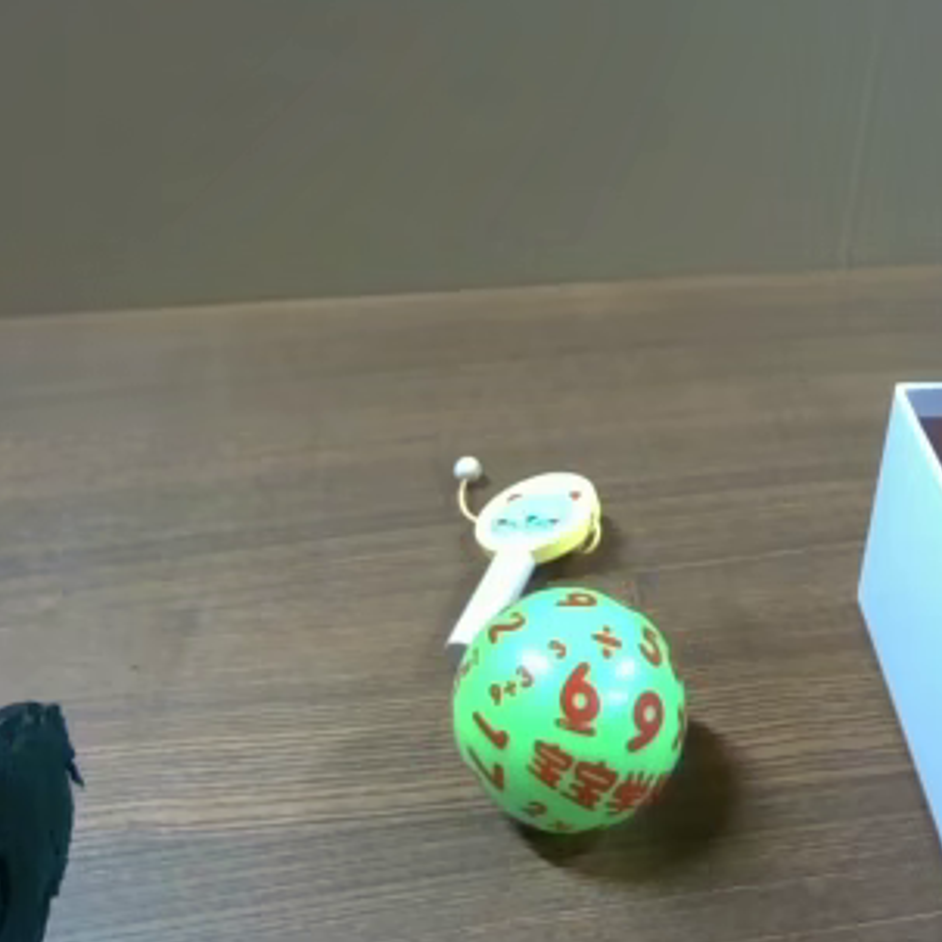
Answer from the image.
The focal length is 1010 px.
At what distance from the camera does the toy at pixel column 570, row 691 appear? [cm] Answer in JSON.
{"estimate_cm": 26}
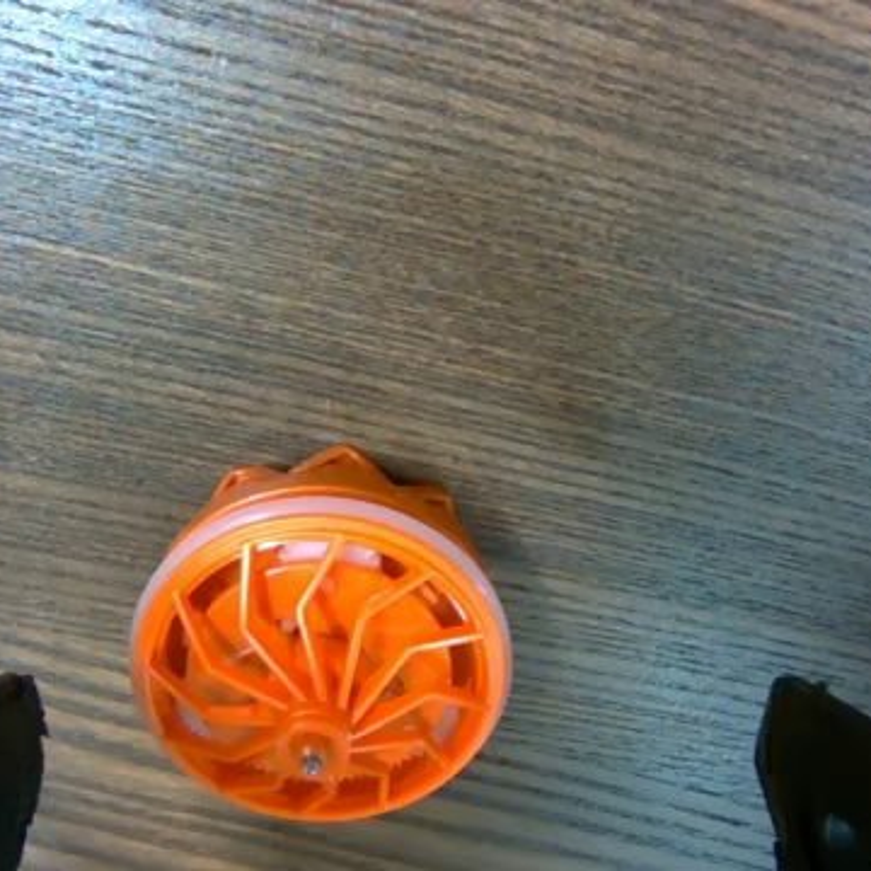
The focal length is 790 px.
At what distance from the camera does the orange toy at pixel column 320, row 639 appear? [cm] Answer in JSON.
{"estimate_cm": 10}
